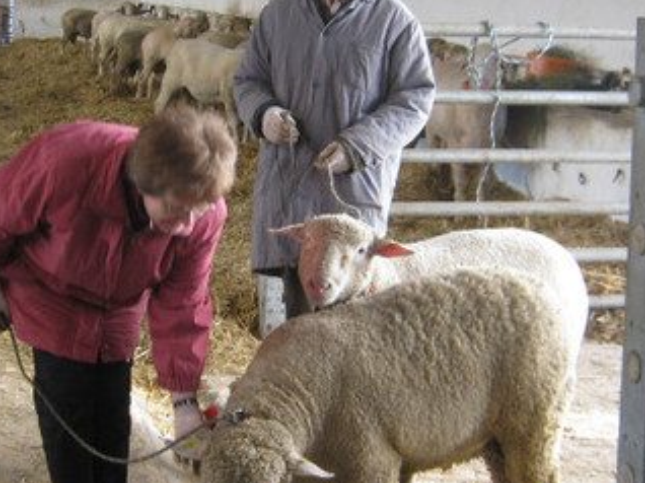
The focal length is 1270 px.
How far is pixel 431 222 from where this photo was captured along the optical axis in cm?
878

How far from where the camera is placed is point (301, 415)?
3327mm

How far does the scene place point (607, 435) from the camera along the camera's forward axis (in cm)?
522

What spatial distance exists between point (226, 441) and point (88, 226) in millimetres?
647

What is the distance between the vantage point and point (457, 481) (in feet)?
15.5

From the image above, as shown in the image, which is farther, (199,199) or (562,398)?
(562,398)

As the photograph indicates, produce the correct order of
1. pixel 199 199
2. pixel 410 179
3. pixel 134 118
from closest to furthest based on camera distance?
pixel 199 199
pixel 410 179
pixel 134 118

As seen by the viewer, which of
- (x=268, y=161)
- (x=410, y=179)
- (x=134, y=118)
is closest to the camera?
(x=268, y=161)

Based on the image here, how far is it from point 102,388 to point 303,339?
59 cm

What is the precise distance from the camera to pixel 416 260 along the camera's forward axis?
4.34 meters

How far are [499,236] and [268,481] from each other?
168 centimetres

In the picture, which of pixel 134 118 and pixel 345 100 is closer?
pixel 345 100

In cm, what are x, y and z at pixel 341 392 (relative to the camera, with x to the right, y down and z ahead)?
(5, 41, 342)

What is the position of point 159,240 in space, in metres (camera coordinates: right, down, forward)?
(-0.43, 0.00, 3.29)

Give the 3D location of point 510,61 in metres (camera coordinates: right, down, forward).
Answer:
(1.37, -1.31, 9.29)

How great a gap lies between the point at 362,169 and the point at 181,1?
2240 cm

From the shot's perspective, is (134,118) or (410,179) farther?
(134,118)

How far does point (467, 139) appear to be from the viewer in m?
9.46

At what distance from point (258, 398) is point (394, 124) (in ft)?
3.97

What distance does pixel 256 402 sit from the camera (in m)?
3.31

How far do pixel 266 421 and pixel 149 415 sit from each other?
1980 mm

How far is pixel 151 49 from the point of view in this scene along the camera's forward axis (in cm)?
1644

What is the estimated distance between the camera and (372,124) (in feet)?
13.5
